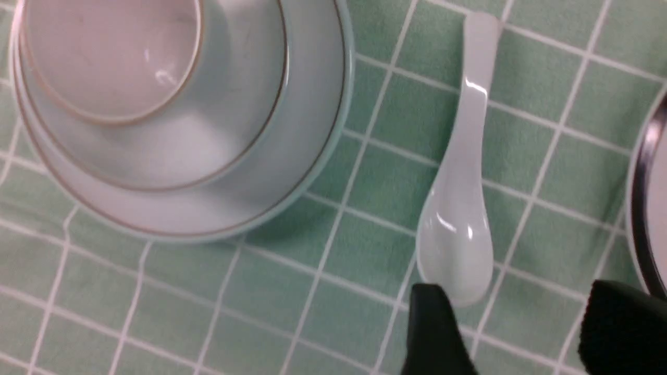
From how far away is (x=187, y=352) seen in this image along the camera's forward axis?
0.917ft

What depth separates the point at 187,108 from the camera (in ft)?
0.67

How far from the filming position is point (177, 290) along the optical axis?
27.6cm

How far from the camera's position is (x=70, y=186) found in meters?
0.26

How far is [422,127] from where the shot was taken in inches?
10.26

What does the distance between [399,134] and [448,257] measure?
72 mm

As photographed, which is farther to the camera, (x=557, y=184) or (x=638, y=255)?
(x=557, y=184)

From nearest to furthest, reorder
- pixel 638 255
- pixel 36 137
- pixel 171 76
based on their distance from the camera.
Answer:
pixel 171 76 → pixel 638 255 → pixel 36 137

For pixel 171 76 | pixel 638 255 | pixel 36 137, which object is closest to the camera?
pixel 171 76

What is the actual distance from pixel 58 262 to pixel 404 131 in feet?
0.71

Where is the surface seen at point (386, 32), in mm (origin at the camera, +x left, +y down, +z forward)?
(-24, -90, 259)

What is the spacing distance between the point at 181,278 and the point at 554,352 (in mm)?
216

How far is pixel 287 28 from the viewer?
0.22m

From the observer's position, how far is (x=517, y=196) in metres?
0.26

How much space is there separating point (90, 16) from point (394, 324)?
0.21m

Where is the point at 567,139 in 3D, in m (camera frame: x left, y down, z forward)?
(-0.121, -0.031, 0.257)

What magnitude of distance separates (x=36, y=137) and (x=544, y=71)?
0.28 m

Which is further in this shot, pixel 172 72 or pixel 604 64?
pixel 604 64

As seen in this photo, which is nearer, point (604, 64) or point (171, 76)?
point (171, 76)

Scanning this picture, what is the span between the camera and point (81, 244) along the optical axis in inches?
10.94

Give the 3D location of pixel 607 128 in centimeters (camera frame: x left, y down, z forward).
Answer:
(-14.2, -3.6, 25.5)

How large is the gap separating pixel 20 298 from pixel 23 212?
5.3cm

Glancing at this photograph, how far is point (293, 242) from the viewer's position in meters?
0.27
